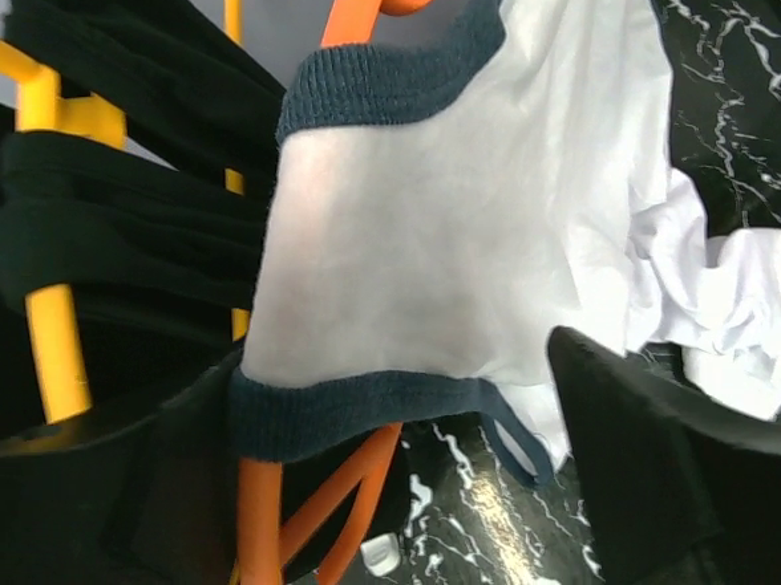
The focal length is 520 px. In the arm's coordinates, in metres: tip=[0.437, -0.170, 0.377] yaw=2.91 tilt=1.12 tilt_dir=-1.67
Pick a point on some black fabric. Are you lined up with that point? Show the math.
Black fabric: at (98, 15)
Spot straight below the gripper: (424, 340)
Offset right in the image ≈ -0.073 m
Offset up in the image ≈ 0.077 m
Image right, in the arm's axes = (cos(yaw), sin(yaw)) = (cos(2.91), sin(2.91)) = (-0.973, 0.230)
Image up, in the arm's axes = (-sin(yaw), cos(yaw)) = (-0.230, -0.973)
Move = offset right · image right + offset up · image up = -0.073 · (-0.973, 0.230) + 0.077 · (-0.230, -0.973) = (0.053, -0.092) m
Goal = tip + move = (0.437, -0.170) + (0.053, -0.092) = (0.490, -0.262) m
Distance to move = √(0.053² + (-0.092)²) = 0.106 m
Lined up (within 0.02 m)? 0.106 ≥ 0.02, so no
